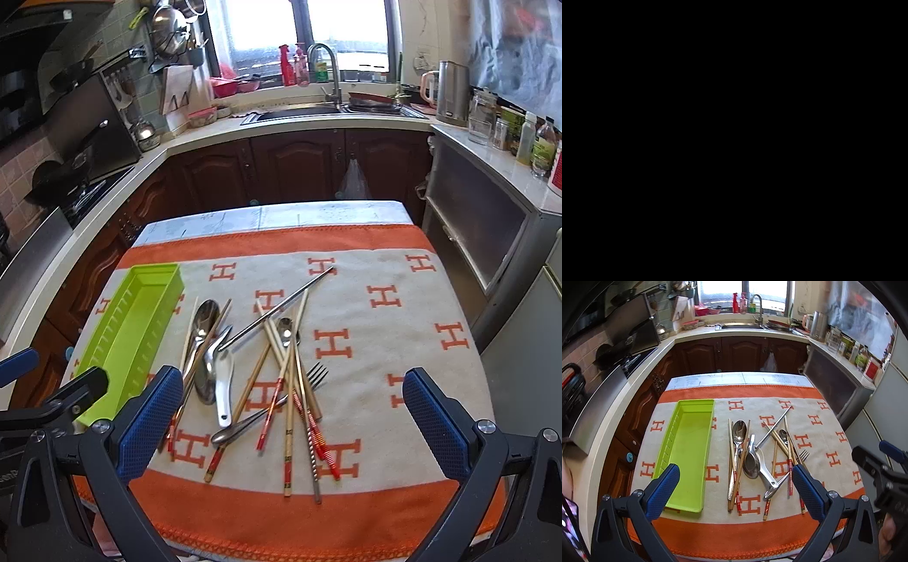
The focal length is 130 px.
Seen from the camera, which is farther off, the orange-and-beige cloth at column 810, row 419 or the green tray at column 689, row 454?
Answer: The orange-and-beige cloth.
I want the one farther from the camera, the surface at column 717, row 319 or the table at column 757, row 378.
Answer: The surface at column 717, row 319.
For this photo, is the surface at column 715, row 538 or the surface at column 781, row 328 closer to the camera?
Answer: The surface at column 715, row 538.
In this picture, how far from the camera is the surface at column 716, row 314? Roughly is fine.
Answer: 1015 millimeters.
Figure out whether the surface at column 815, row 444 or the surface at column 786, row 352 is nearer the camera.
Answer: The surface at column 815, row 444.
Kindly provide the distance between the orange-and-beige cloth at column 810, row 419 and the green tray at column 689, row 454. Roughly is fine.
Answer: 388 millimeters.
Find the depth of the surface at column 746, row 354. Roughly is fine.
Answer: 926 millimeters.
